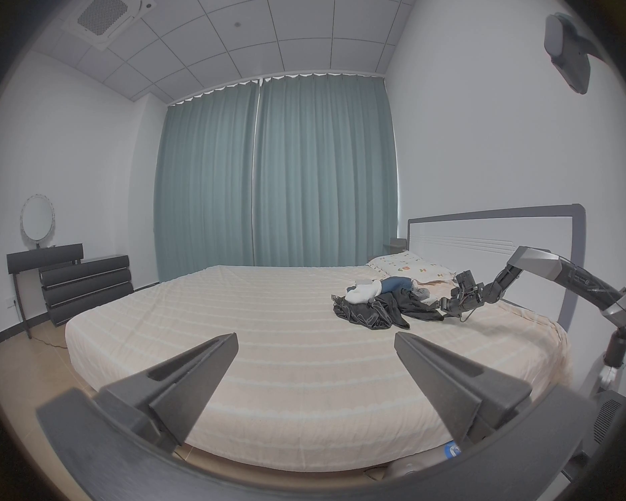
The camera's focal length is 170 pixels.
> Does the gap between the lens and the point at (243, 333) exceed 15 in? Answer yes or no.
Yes.
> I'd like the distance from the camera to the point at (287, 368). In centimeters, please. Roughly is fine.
That's 39 cm.
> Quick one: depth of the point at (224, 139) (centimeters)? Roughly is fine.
The depth is 186 cm.
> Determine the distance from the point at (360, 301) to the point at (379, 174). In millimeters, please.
I get 1722 mm.
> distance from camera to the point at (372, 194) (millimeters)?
About 1901 mm from the camera.
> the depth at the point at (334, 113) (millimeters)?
Its depth is about 1783 mm.
